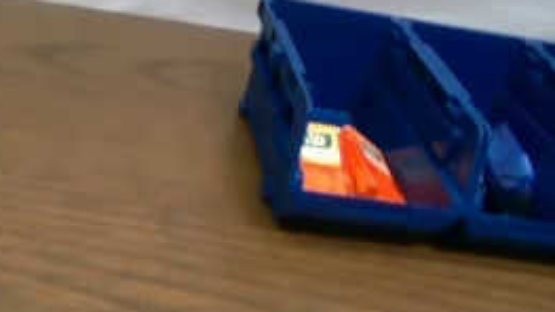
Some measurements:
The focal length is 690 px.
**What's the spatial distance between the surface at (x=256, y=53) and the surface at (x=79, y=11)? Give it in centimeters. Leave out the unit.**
20.0

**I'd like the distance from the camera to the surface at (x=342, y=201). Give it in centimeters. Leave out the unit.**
38.6

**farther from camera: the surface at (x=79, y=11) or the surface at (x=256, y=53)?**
surface at (x=79, y=11)

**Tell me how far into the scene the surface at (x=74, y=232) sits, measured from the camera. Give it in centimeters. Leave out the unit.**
34.7

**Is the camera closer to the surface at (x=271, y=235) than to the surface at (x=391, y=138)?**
Yes

